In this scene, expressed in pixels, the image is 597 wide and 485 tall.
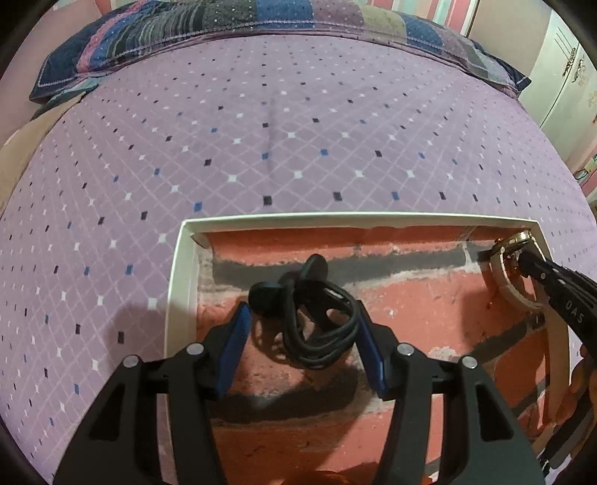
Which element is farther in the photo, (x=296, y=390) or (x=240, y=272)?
(x=240, y=272)

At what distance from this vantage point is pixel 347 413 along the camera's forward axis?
0.103 meters

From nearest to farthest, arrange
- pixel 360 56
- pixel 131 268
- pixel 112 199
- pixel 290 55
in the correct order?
pixel 131 268
pixel 112 199
pixel 290 55
pixel 360 56

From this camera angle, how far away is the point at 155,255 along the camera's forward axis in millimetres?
142

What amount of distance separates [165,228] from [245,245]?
71mm

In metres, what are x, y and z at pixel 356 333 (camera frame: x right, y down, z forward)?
(0.025, 0.038, 0.092)

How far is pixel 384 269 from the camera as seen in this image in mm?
147

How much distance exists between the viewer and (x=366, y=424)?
3.93 inches

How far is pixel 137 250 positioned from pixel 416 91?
0.452m

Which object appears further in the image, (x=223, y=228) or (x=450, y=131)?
(x=450, y=131)

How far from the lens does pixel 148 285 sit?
13.1 cm

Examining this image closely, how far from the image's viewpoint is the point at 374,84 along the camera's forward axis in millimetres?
285

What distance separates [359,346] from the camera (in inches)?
3.59

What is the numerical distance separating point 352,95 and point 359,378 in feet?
1.020

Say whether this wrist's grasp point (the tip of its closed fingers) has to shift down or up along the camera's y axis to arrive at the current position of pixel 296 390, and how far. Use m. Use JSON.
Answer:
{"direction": "down", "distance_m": 0.046}

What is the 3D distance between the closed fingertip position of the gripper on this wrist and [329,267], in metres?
0.032

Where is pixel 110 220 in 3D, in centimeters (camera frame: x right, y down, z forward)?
(-16.7, -2.2, 15.3)

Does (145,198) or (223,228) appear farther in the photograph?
(145,198)

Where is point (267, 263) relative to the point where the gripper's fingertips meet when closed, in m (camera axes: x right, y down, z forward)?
(-0.019, -0.023, 0.012)

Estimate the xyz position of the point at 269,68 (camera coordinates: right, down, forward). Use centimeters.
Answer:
(-4.8, -29.0, 29.5)

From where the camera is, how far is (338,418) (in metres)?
0.102

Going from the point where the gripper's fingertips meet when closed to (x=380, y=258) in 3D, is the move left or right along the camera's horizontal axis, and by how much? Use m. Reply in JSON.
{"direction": "right", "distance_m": 0.056}

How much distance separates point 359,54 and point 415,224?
1.597 ft

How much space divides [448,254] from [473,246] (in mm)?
37

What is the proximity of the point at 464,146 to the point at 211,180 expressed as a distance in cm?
31.3

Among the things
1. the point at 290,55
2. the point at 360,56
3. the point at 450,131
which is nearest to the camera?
the point at 450,131

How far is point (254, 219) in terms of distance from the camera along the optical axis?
123 mm
